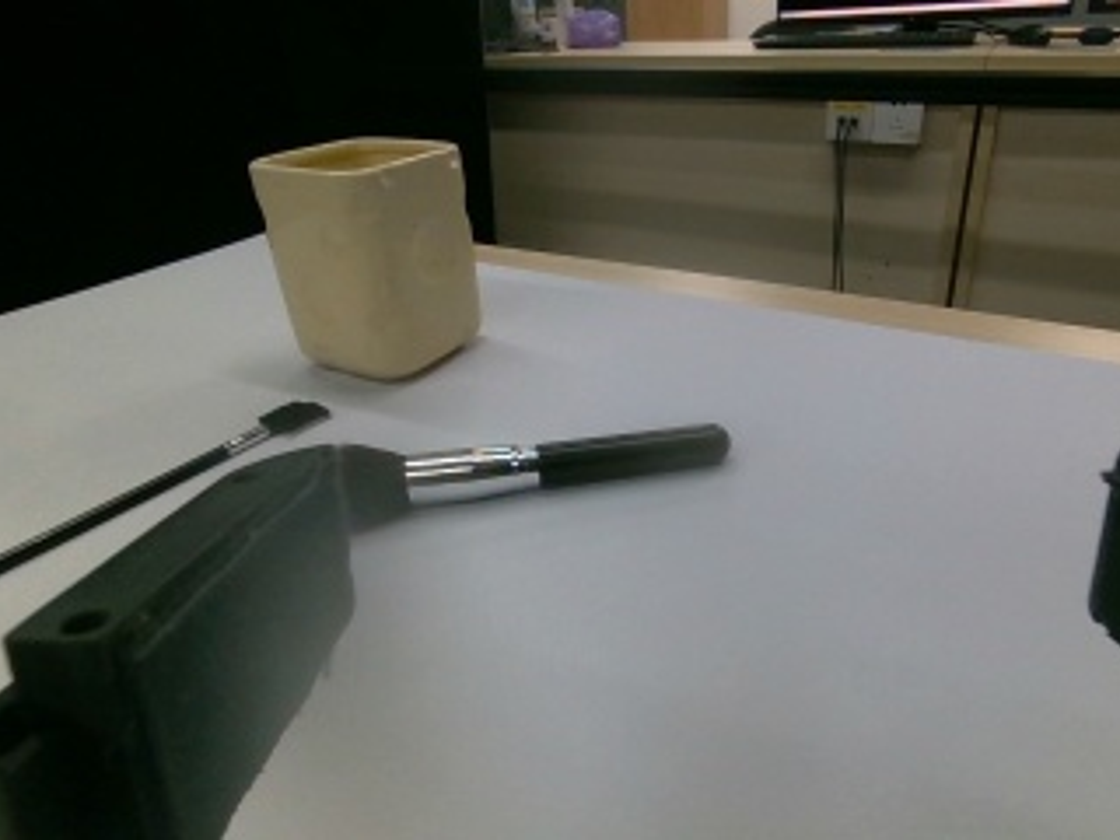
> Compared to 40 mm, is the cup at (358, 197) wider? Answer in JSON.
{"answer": true}
